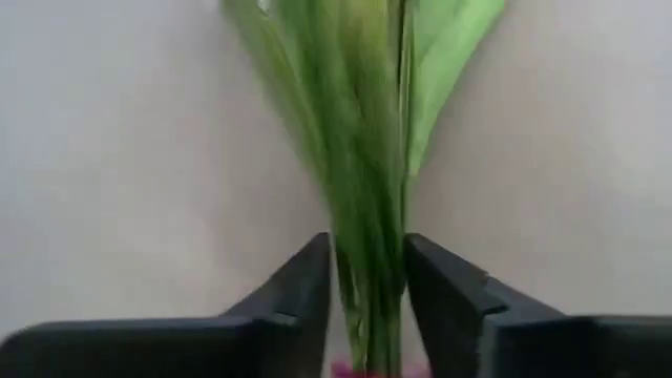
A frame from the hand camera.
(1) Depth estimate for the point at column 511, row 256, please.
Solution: Roughly 12.5 cm.
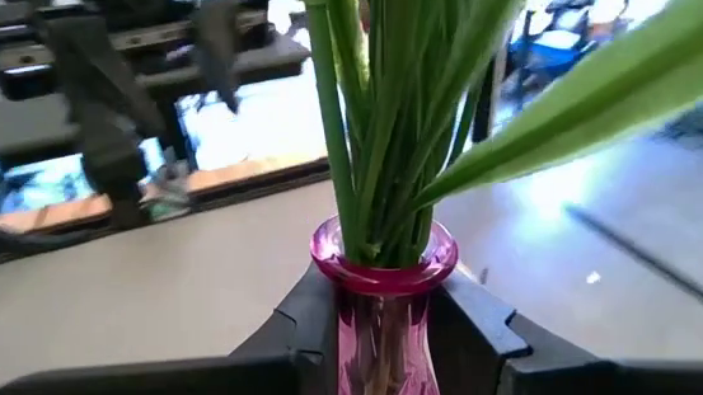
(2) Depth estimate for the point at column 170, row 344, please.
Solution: Roughly 46.6 cm.
